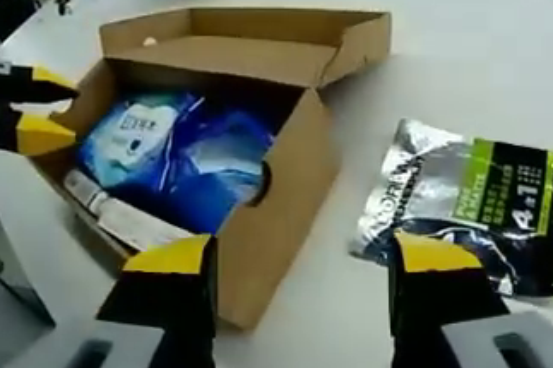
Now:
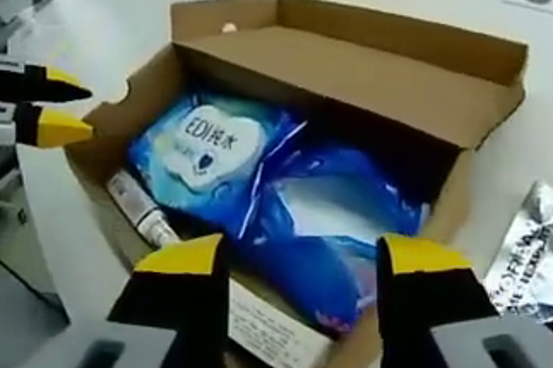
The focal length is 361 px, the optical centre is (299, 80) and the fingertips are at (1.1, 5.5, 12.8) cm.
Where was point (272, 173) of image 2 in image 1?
[183, 141]
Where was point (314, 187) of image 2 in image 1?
[212, 144]
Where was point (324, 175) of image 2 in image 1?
[221, 135]
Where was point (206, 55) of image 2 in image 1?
[130, 62]
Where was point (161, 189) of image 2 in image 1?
[105, 175]
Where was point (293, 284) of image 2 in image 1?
[194, 214]
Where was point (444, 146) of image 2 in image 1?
[294, 90]
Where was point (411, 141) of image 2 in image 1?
[276, 93]
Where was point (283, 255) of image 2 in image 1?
[189, 196]
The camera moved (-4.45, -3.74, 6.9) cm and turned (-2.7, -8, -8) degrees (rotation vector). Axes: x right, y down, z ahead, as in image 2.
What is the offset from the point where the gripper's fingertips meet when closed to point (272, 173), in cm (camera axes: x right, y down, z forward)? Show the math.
Same point in image 1: (183, 141)
Lens distortion: small
With the camera's turn undone = (183, 141) rotated by (2.7, 8, 8) degrees = (231, 109)
Shift in y = 109 - 173 = -64 px
Pixels from centre = 109 - 80 = 29 px
Depth = (focal length * move down - pixels from centre * move ahead) / shift = (361 * (-3.74) - 29 * 6.9) / (-64) = (-1350.14 - 200.1) / (-64) = -1550.24 / (-64) = 24.2 cm
Right of the camera ~ -1.9 cm
Down from the camera ~ 6.4 cm
From the fingertips = (right, down, depth) - fingertips = (-1.9, 6.4, 24.2) - (1.1, 5.5, 12.8) = (-3.0, 0.9, 11.4) cm
Is that point where the fingertips would close? no
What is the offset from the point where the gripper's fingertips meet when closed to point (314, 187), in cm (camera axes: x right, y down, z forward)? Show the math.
Same point in image 1: (212, 144)
Lens distortion: small
With the camera's turn undone = (212, 144) rotated by (2.7, 8, 8) degrees = (258, 116)
Shift in y = 116 - 187 = -71 px
Pixels from centre = 116 - 80 = 36 px
Depth = (focal length * move down - pixels from centre * move ahead) / shift = (361 * (-3.74) - 36 * 6.9) / (-71) = (-1350.14 - 248.4) / (-71) = -1598.54 / (-71) = 22.5 cm
Right of the camera ~ 1.0 cm
Down from the camera ~ 6.9 cm
From the fingertips = (right, down, depth) - fingertips = (1.0, 6.9, 22.5) - (1.1, 5.5, 12.8) = (-0.1, 1.4, 9.7) cm
Is that point where the fingertips would close? no
